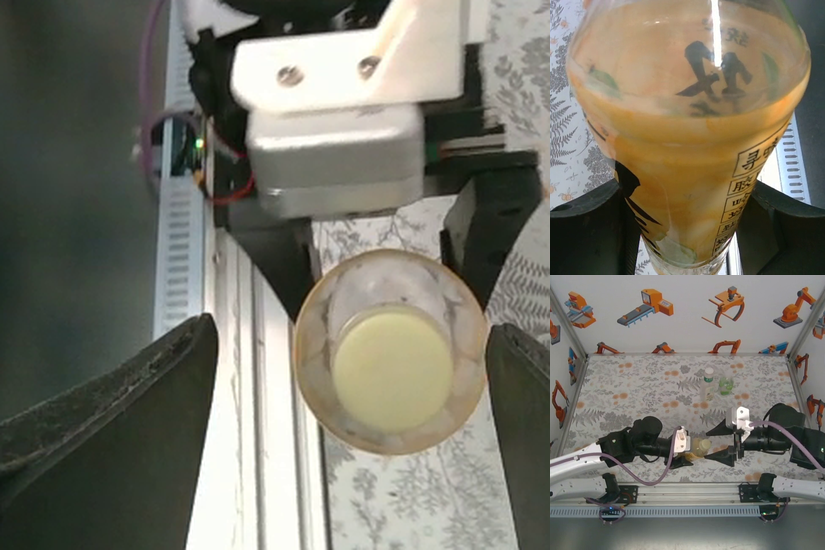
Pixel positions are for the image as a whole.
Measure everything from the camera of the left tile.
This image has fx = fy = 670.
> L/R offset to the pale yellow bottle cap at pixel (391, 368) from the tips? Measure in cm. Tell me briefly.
Approximately 1.0 cm right.
